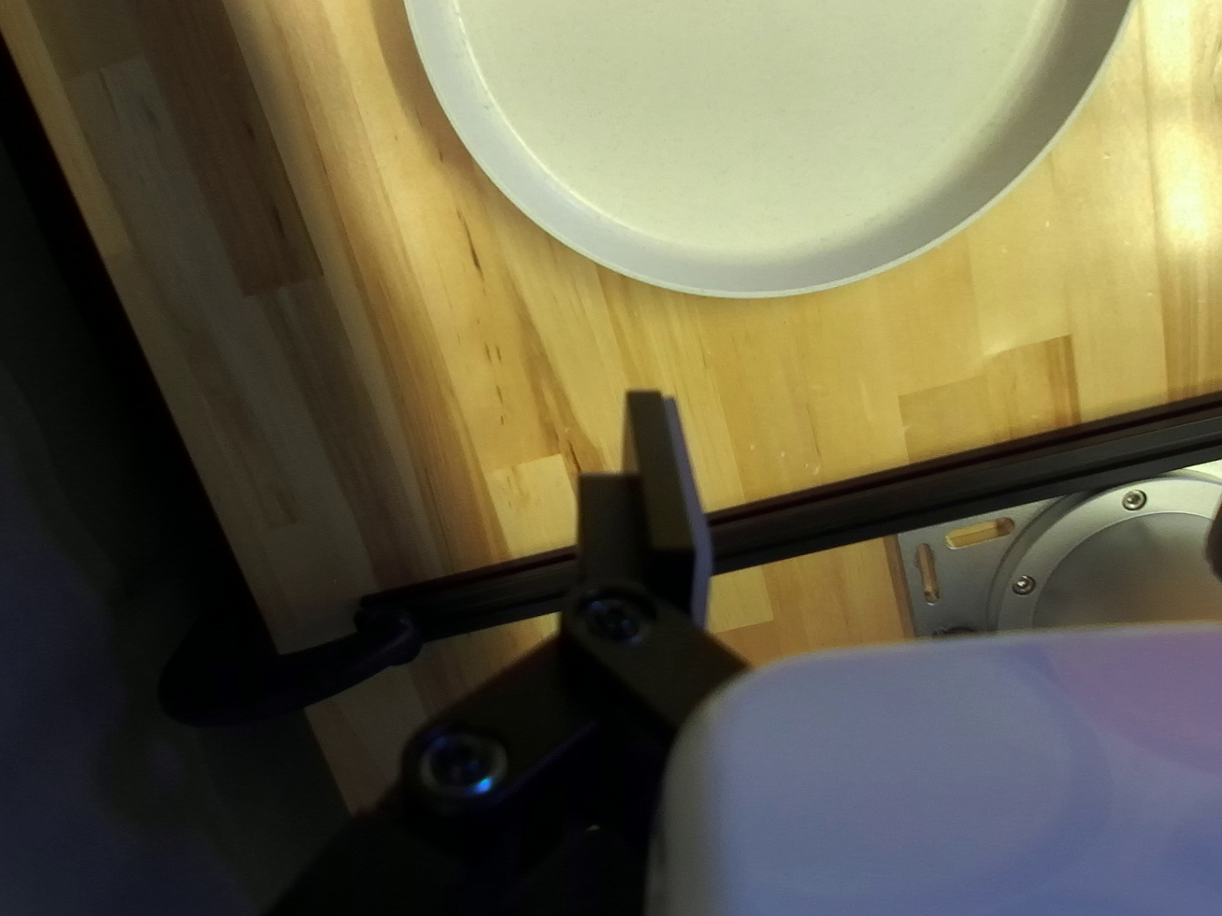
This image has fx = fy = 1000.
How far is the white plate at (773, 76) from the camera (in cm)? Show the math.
Actual size ≈ 22.2 cm
Opposite edges: (439, 101), (1082, 101)
Size in the image = 1082 - 439 = 643 px
Depth = focal length · actual size / size in the image = 1000 · 22.2 / 643 = 34.5 cm
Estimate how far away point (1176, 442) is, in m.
0.403
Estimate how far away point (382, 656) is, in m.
0.435
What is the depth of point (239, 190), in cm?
38.7
